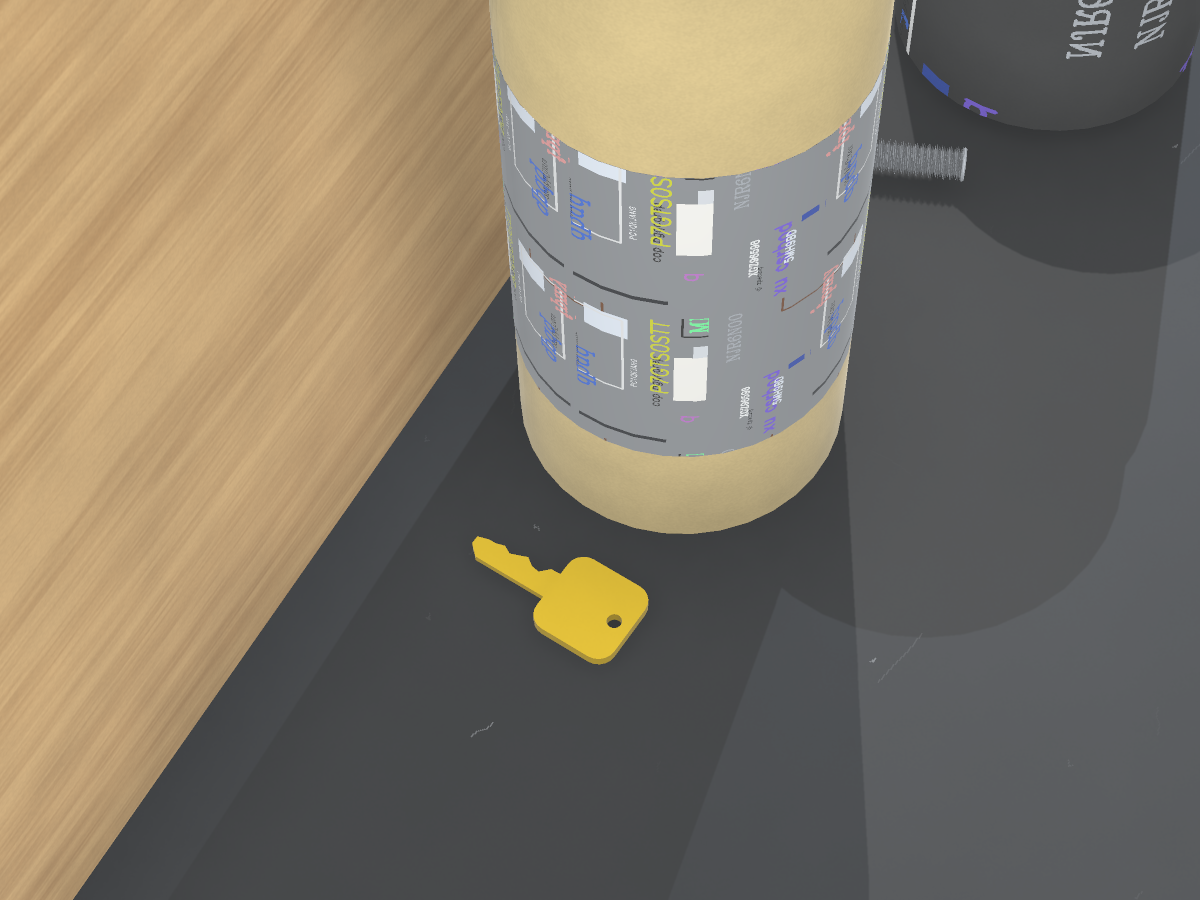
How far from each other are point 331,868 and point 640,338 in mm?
153

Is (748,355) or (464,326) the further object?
(464,326)

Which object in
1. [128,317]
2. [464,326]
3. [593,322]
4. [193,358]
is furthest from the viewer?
[464,326]

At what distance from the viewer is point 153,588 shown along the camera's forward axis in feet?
1.910

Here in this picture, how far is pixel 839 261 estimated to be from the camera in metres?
0.592

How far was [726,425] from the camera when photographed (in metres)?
0.623

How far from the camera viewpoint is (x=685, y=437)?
0.626 metres

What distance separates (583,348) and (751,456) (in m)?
0.060

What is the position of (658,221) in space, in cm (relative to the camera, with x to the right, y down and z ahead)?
(1.3, -5.0, 54.9)

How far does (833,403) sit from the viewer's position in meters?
0.656

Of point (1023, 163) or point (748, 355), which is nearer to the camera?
point (748, 355)

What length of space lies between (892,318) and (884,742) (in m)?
0.129

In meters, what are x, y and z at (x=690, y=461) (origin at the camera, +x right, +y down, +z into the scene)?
(0.023, 0.003, 0.636)

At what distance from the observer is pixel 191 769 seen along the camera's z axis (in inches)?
25.02

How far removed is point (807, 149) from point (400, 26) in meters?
0.101

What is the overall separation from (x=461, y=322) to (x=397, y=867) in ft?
0.509

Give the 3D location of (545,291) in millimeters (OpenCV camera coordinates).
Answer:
(-13, -38, 599)

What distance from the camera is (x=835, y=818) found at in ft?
2.054

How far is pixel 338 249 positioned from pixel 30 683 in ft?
0.412

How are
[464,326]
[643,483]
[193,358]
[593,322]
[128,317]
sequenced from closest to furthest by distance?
[128,317]
[193,358]
[593,322]
[643,483]
[464,326]

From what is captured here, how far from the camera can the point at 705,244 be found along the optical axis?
1.823 feet

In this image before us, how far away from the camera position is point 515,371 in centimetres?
69.5

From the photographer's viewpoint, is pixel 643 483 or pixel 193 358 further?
pixel 643 483
